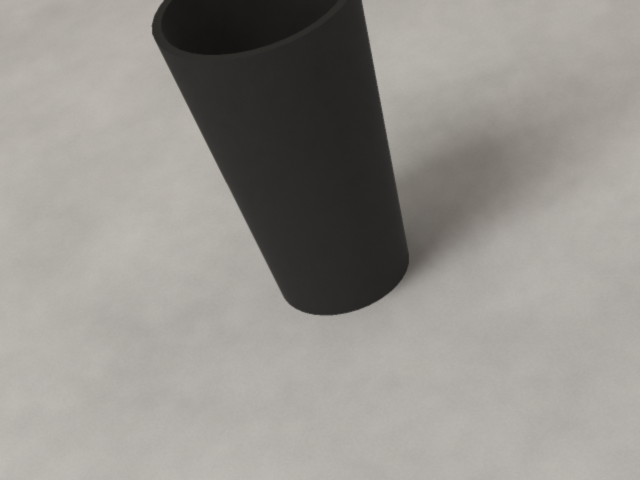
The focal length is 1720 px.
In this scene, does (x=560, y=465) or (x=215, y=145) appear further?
(x=215, y=145)

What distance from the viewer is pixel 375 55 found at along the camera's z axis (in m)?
0.703

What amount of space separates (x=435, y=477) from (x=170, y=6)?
170 mm

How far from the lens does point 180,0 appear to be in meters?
0.550

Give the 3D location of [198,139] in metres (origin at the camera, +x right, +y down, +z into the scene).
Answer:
(-0.049, -0.040, 0.689)

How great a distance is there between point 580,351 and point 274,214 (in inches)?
4.18

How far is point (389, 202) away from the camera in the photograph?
22.31 inches

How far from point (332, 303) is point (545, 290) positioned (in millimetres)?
71

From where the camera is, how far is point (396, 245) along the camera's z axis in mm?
577

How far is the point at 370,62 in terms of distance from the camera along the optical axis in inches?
21.27

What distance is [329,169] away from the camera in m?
0.539

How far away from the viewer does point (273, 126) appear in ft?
1.721

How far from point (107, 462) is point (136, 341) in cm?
5.8

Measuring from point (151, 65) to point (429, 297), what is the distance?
0.738 ft

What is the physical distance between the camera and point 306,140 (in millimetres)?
530

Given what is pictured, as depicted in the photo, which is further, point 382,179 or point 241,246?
point 241,246

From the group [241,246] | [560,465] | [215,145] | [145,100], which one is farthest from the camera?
[145,100]

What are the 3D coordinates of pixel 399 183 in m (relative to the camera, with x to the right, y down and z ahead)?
(0.029, -0.021, 0.629)

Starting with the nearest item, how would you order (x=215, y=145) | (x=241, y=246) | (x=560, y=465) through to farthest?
(x=560, y=465) < (x=215, y=145) < (x=241, y=246)

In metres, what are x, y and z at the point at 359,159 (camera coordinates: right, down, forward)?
(0.013, -0.025, 0.545)

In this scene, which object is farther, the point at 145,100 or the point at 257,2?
the point at 145,100

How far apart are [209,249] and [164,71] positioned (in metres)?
0.136

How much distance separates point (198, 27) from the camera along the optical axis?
21.96 inches
